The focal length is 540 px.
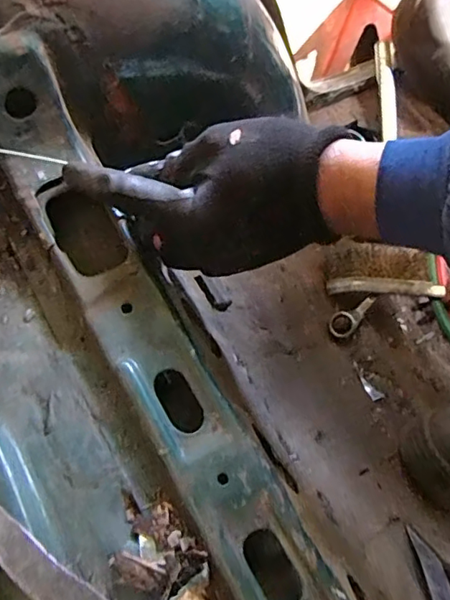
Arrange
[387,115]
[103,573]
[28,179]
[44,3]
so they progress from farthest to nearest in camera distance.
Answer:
[387,115]
[28,179]
[44,3]
[103,573]

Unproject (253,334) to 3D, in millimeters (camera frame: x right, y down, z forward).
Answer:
(26, 30, 469)

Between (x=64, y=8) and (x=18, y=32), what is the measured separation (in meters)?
0.032

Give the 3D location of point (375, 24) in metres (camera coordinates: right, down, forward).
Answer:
(0.330, -0.604, 1.176)

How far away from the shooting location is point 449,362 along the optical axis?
59.8 cm

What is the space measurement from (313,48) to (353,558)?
1.230 meters

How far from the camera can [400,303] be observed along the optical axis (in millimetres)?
633

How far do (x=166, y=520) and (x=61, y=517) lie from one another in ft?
0.180

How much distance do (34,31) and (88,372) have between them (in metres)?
0.199

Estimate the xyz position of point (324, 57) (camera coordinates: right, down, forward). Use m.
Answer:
(0.237, -0.577, 1.280)

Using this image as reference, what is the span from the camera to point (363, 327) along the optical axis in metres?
0.602

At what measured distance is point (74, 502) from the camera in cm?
29.3

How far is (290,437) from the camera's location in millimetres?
406

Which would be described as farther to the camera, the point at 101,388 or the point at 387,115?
the point at 387,115

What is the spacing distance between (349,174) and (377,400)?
1.059 feet

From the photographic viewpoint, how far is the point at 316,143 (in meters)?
0.295

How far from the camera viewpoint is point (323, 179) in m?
0.293

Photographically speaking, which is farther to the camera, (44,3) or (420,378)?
(420,378)

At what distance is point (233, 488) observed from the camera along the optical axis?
0.285 metres

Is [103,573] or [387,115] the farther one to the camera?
[387,115]

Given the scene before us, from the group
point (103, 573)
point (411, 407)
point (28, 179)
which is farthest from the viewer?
point (411, 407)

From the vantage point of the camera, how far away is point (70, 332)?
0.338m

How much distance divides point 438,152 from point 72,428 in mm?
245
